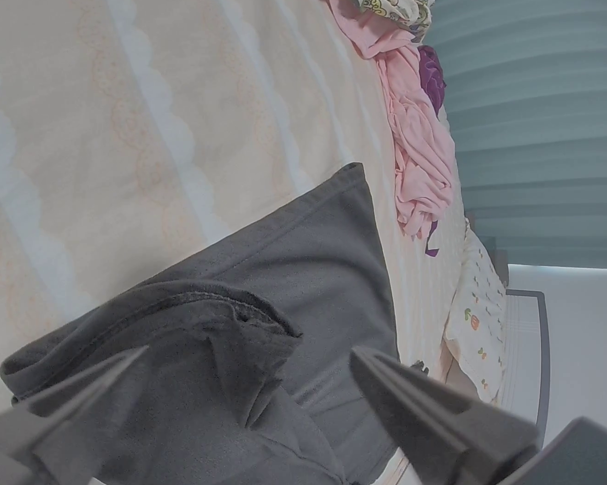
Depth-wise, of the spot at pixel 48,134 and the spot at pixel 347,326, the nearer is the spot at pixel 48,134.
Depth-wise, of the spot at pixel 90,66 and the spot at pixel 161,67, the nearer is the spot at pixel 90,66.
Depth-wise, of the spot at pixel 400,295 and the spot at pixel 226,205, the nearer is the spot at pixel 226,205.
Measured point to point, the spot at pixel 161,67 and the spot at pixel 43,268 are 0.113 m apart.
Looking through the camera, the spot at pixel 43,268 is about 0.058 m away.
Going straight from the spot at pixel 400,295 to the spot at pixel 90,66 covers 0.401 m.
